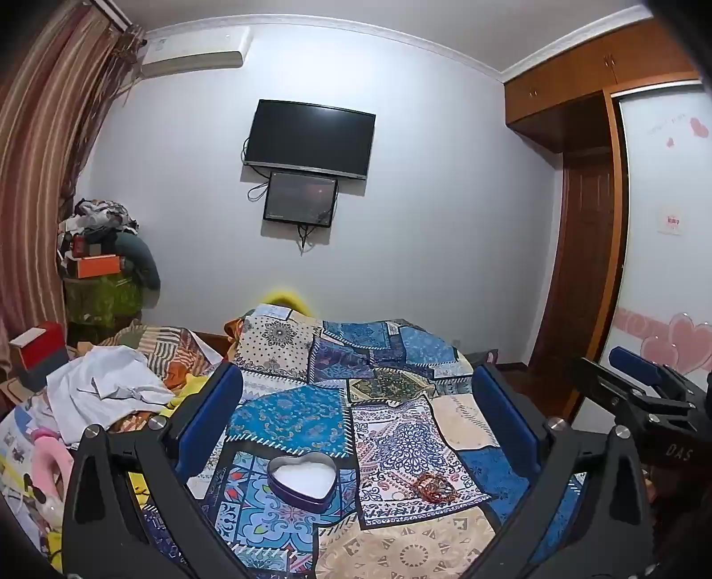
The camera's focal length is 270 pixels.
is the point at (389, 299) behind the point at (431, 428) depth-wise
Yes.

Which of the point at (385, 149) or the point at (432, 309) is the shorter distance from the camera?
Pretty sure it's the point at (385, 149).

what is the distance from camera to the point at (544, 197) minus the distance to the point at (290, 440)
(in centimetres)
About 146 cm further away.

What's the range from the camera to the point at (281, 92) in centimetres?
I'd say 138 cm.

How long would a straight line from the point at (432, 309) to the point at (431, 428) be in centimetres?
They're about 148 cm apart.

